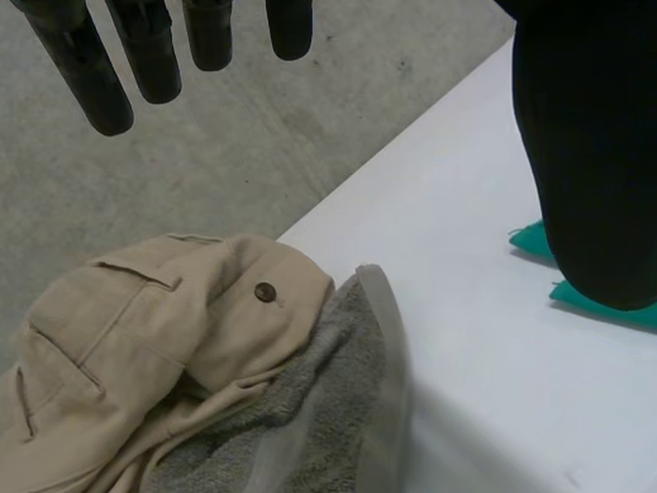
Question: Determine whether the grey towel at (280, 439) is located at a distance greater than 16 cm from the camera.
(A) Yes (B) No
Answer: A

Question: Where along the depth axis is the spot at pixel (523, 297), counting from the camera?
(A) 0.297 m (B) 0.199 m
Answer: A

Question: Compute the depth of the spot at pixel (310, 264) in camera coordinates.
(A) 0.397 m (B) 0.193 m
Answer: A

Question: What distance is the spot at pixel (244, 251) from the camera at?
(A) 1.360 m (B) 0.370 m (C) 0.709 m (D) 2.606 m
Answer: B

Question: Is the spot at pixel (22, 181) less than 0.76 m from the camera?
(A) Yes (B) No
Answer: A

